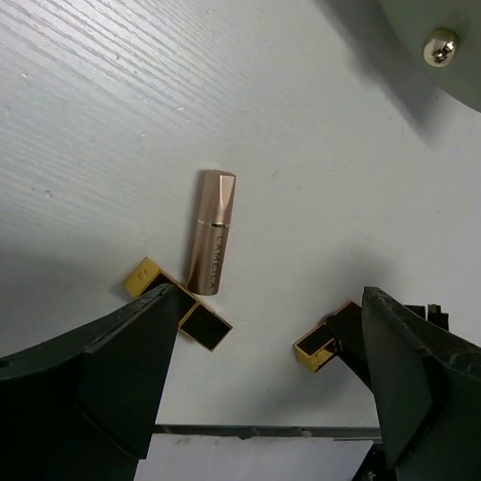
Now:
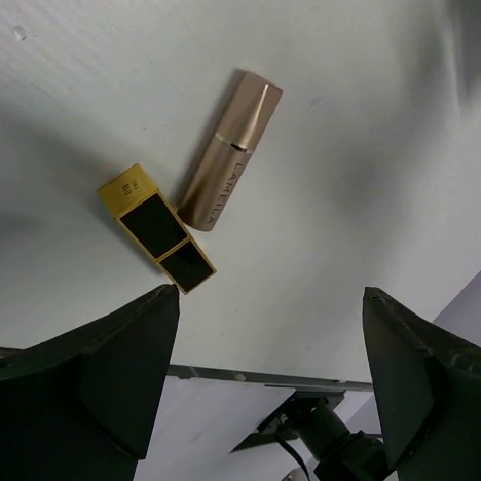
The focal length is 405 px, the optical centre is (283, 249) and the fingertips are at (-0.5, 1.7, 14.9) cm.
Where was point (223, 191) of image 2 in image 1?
[214, 260]
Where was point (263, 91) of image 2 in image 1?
[220, 180]
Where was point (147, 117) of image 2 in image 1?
[144, 223]
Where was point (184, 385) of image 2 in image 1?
[247, 445]
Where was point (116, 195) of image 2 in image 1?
[134, 282]
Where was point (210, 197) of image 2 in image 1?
[207, 268]
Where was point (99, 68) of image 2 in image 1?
[102, 199]
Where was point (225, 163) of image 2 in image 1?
[210, 239]
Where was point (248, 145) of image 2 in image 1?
[223, 221]
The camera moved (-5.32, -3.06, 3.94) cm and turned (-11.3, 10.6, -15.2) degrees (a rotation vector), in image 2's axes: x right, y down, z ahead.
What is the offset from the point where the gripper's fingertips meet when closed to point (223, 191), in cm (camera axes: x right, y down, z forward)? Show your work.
Same point in image 1: (214, 260)
Lens distortion: small
Corrected for the turn = (214, 260) rotated by (11.3, -10.6, 15.2) degrees = (142, 148)
Shift in x = 142 − 223 = -81 px
Pixels from centre = 142 − 283 = -141 px
Depth = (focal length × move right − pixels from centre × move ahead) / shift = (405 × (-5.32) − (-141) × 3.94) / (-81) = (-2154.6 − (-555.54)) / (-81) = -1599.06 / (-81) = 19.7 cm
Right of the camera = (x − centre x) × depth / focal length = (223 − 283) × 19.7 / 405 = -2.9 cm
Down from the camera = (y − centre y) × depth / focal length = (191 − 249) × 19.7 / 405 = -2.8 cm
From the fingertips = (right, down, depth) − fingertips = (-2.9, -2.8, 19.7) − (-0.5, 1.7, 14.9) = (-2.4, -4.5, 4.8) cm
If I closed now, would that point be between the fingertips? no
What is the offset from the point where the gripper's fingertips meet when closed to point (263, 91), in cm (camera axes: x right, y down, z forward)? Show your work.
Same point in image 1: (220, 180)
Lens distortion: small
Corrected for the turn = (220, 180) rotated by (11.3, -10.6, 15.2) degrees = (169, 63)
Shift in x = 169 − 263 = -94 px
Pixels from centre = 169 − 283 = -114 px
Depth = (focal length × move right − pixels from centre × move ahead) / shift = (405 × (-5.32) − (-114) × 3.94) / (-94) = (-2154.6 − (-449.16)) / (-94) = -1705.44 / (-94) = 18.1 cm
Right of the camera = (x − centre x) × depth / focal length = (263 − 283) × 18.1 / 405 = -0.9 cm
Down from the camera = (y − centre y) × depth / focal length = (91 − 249) × 18.1 / 405 = -7.1 cm
From the fingertips = (right, down, depth) − fingertips = (-0.9, -7.1, 18.1) − (-0.5, 1.7, 14.9) = (-0.4, -8.8, 3.2) cm
If I closed now, would that point be between the fingertips? no
